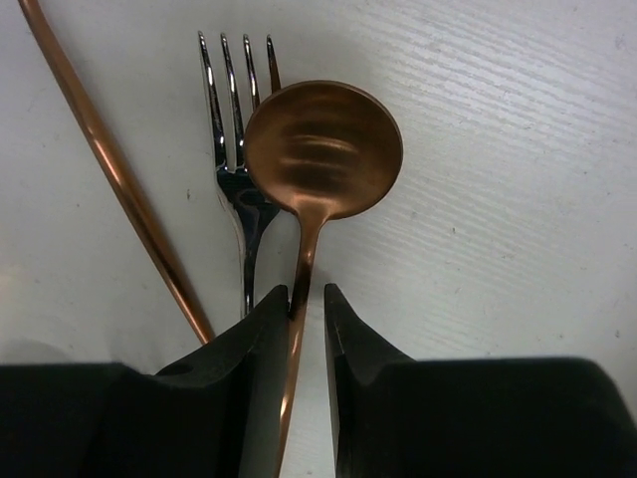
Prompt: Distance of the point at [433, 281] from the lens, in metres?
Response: 0.151

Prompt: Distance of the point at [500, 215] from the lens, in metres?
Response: 0.140

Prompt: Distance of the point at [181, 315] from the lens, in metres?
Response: 0.162

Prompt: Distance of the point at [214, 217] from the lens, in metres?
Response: 0.146

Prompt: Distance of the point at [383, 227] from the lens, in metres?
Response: 0.144

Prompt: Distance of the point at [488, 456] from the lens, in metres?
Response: 0.029

